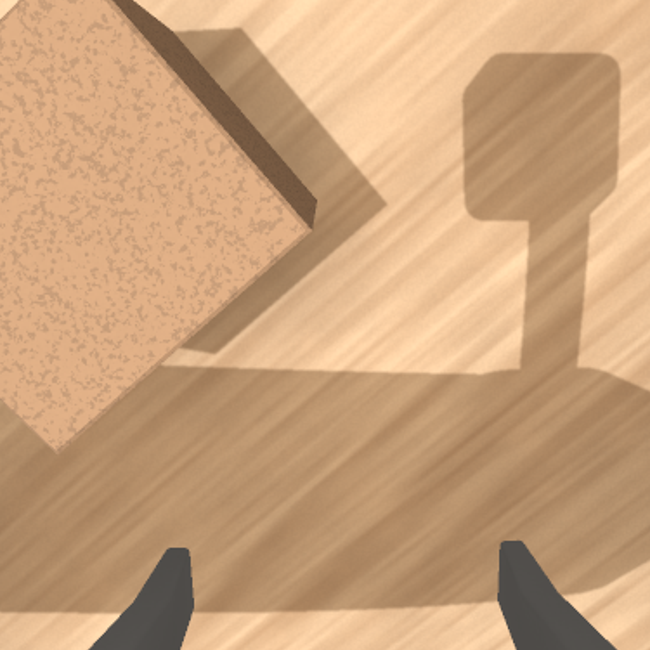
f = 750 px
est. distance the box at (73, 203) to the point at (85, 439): 11.5 centimeters
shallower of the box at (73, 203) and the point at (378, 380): The box at (73, 203)
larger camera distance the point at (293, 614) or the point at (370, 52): The point at (293, 614)
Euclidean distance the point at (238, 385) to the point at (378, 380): 4.1 centimeters
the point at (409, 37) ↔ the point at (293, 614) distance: 17.4 centimeters
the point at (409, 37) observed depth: 19.8 centimeters
